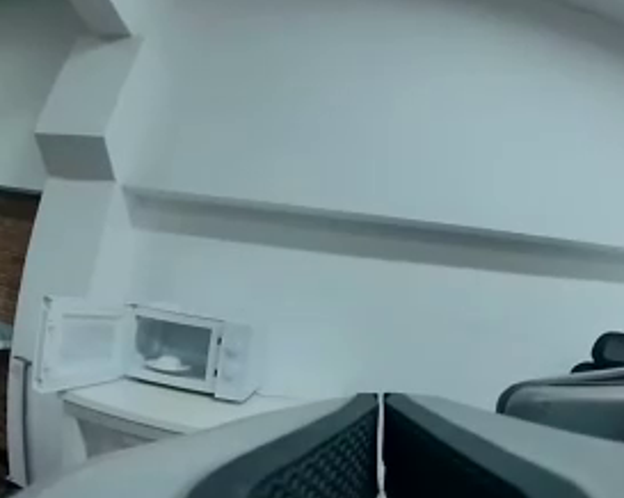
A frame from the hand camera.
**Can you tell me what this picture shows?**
A white microwave with its door open sits on a white surface against a pale wall, with dark and grey gripper parts in the foreground.

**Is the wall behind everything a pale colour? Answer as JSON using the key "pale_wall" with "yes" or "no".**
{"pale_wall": "yes"}

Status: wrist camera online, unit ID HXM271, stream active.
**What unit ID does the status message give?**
The unit ID is HXM271.

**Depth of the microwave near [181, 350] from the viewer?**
1.38 m

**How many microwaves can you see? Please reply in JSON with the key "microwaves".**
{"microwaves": 1}

